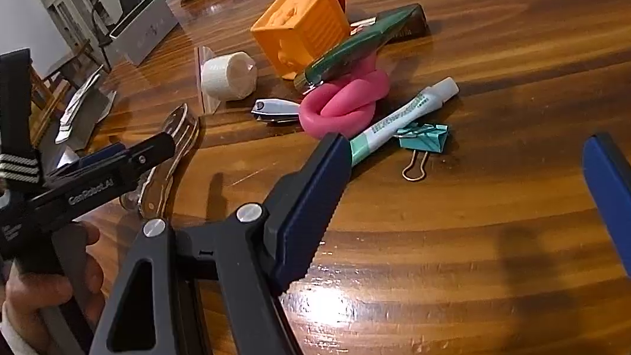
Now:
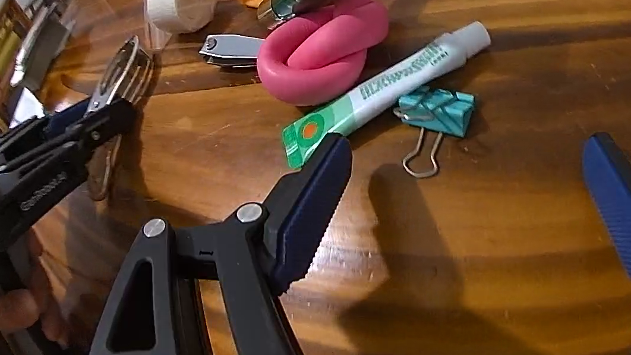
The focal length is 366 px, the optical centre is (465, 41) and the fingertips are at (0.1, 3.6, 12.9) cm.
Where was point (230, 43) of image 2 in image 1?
[274, 105]
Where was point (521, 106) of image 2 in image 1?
[480, 130]
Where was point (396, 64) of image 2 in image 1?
[396, 110]
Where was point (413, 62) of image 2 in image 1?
[406, 107]
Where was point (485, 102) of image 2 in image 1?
[456, 130]
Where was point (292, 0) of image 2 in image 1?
[321, 72]
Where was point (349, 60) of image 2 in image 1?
[363, 110]
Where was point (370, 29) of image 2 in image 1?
[376, 88]
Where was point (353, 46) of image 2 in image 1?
[365, 99]
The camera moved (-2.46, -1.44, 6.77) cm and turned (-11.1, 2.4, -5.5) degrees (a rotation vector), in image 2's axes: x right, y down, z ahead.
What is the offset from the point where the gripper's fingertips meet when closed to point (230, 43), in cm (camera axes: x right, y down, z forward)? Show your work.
Match in image 1: (274, 105)
Lens distortion: too large to triangulate
Depth by eye ≈ 16.4 cm
Right of the camera ≈ -12.4 cm
Down from the camera ≈ 0.1 cm
Offset = (right, down, depth) - fingertips = (-12.4, 0.1, 16.4) - (0.1, 3.6, 12.9) = (-12.5, -3.5, 3.5) cm
Would the fingertips close on that exact spot? no
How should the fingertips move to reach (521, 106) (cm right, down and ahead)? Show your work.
Match in image 1: (480, 130)
Lens distortion: small
Without the rotation = (480, 130) rotated by (11.1, -2.4, 5.5) degrees = (459, 58)
Disparity in x = 459 - 521 = -62 px
Pixels from centre = 459 - 465 = -6 px
Depth = (focal length * move right - pixels from centre * move ahead) / disparity = (366 * (-2.46) - (-6) * 6.77) / (-62) = (-900.36 - (-40.62)) / (-62) = -859.74 / (-62) = 13.9 cm
Right of the camera = (x - centre x) * depth / focal length = (521 - 465) * 13.9 / 366 = 2.1 cm
Down from the camera = (y - centre y) * depth / focal length = (106 - 41) * 13.9 / 366 = 2.5 cm
Offset = (right, down, depth) - fingertips = (2.1, 2.5, 13.9) - (0.1, 3.6, 12.9) = (2.0, -1.1, 1.0) cm
Would the fingertips close on that exact spot? maybe
